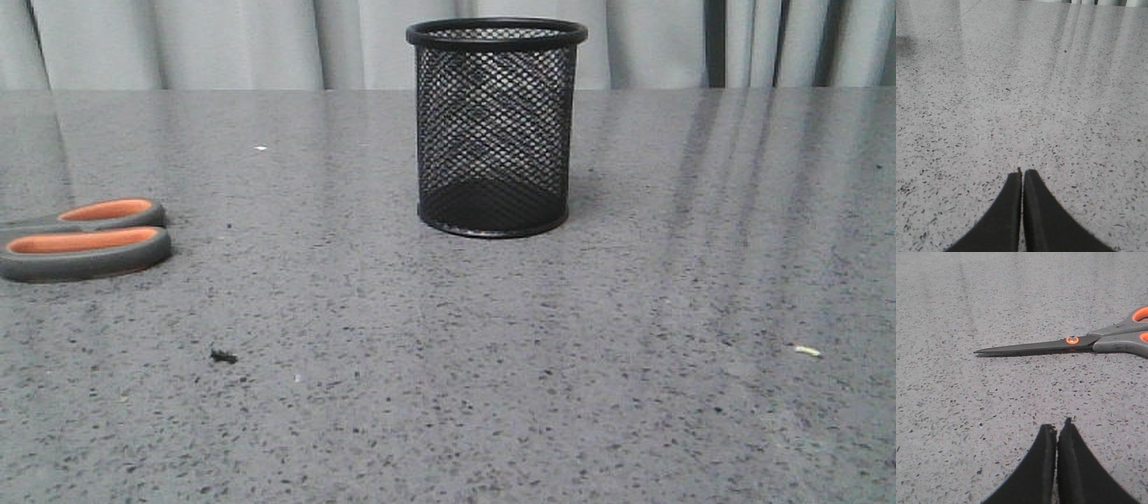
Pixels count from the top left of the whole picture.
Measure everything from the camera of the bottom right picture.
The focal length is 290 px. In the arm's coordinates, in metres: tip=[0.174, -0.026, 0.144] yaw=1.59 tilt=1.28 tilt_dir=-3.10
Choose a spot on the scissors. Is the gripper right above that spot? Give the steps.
Scissors: at (1104, 340)
Going straight down, the gripper lands at: (1058, 499)
Error right in the picture ≈ 0.040 m
Error up in the picture ≈ 0.135 m
Picture right, in the arm's axes = (cos(yaw), sin(yaw)) = (cos(1.59), sin(1.59)) = (-0.019, 1.000)
Picture up, in the arm's axes = (-sin(yaw), cos(yaw)) = (-1.000, -0.019)
Move = error right × picture right + error up × picture up = 0.040 × (-0.019, 1.000) + 0.135 × (-1.000, -0.019) = (-0.136, 0.037) m
Goal = tip + move = (0.174, -0.026) + (-0.136, 0.037) = (0.038, 0.011) m
Length of the move = √((-0.136)² + 0.037²) = 0.141 m
Lined up (within 0.02 m)? 0.141 ≥ 0.02, so no
